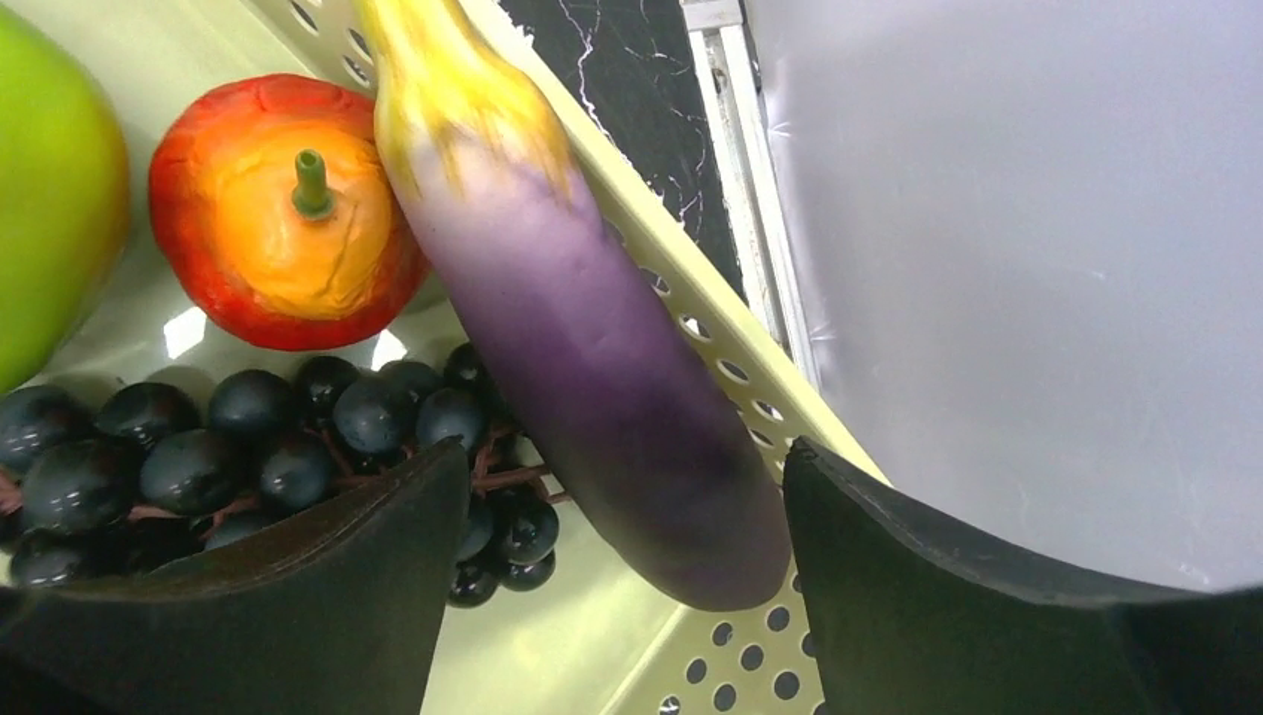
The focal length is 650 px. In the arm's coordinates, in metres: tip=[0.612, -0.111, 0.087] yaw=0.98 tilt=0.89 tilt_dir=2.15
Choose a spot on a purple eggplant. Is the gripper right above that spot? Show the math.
Purple eggplant: at (596, 358)
Going straight down, the gripper lands at: (624, 446)
Offset right in the image: about -0.013 m
Offset up in the image: about 0.021 m
Image right, in the arm's axes = (cos(yaw), sin(yaw)) = (cos(0.98), sin(0.98)) = (0.557, 0.830)
Image up, in the arm's axes = (-sin(yaw), cos(yaw)) = (-0.830, 0.557)
Move = offset right * image right + offset up * image up = -0.013 * (0.557, 0.830) + 0.021 * (-0.830, 0.557) = (-0.025, 0.001) m
Target = tip + move = (0.612, -0.111) + (-0.025, 0.001) = (0.587, -0.110) m
Length of the move = sqrt((-0.025)^2 + 0.001^2) = 0.025 m
Lined up (within 0.02 m)? 0.025 >= 0.02, so no
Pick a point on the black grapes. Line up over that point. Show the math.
Black grapes: at (224, 447)
Going straight down, the gripper lands at: (624, 446)
Offset right in the image: about -0.082 m
Offset up in the image: about 0.002 m
Image right, in the arm's axes = (cos(yaw), sin(yaw)) = (cos(0.98), sin(0.98)) = (0.557, 0.830)
Image up, in the arm's axes = (-sin(yaw), cos(yaw)) = (-0.830, 0.557)
Move = offset right * image right + offset up * image up = -0.082 * (0.557, 0.830) + 0.002 * (-0.830, 0.557) = (-0.047, -0.067) m
Target = tip + move = (0.612, -0.111) + (-0.047, -0.067) = (0.565, -0.178) m
Length of the move = sqrt((-0.047)^2 + (-0.067)^2) = 0.082 m
Lined up before moving (within 0.02 m)? 0.082 >= 0.02, so no
